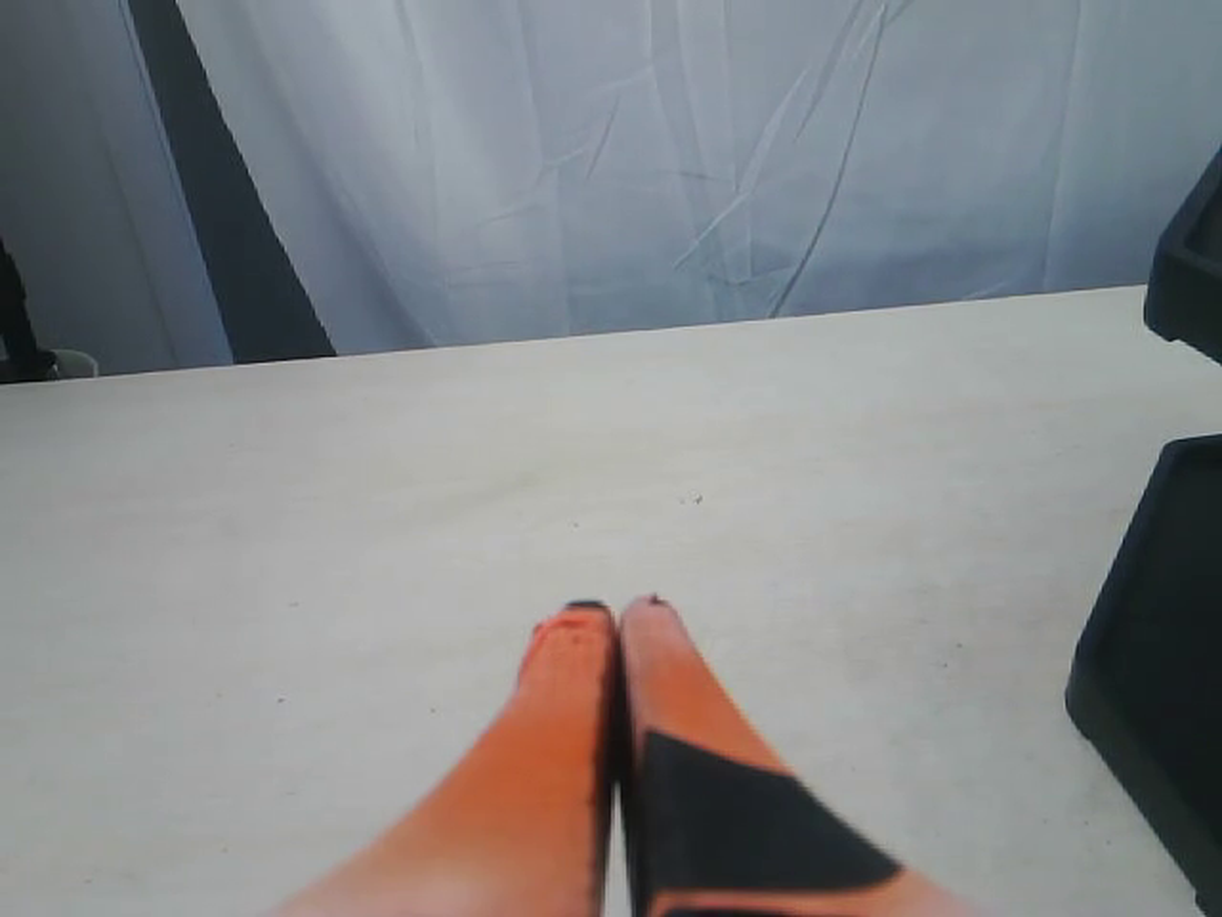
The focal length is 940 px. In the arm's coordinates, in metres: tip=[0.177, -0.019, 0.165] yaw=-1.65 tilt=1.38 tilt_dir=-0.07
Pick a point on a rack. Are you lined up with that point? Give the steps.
Rack: pixel (1156, 650)
Where the gripper would land, going straight down: below the image
Gap right in the image ≈ 0.191 m
Gap up in the image ≈ 0.163 m
Image right, in the arm's axes = (cos(yaw), sin(yaw)) = (cos(-1.65), sin(-1.65)) = (-0.079, -0.997)
Image up, in the arm's axes = (-sin(yaw), cos(yaw)) = (0.997, -0.079)
Move = gap right · image right + gap up · image up = 0.191 · (-0.079, -0.997) + 0.163 · (0.997, -0.079) = (0.147, -0.203) m
Target = tip + move = (0.177, -0.019) + (0.147, -0.203) = (0.324, -0.222) m
Distance to move = √(0.147² + (-0.203)²) = 0.251 m
Lined up (within 0.02 m)? 0.251 ≥ 0.02, so no
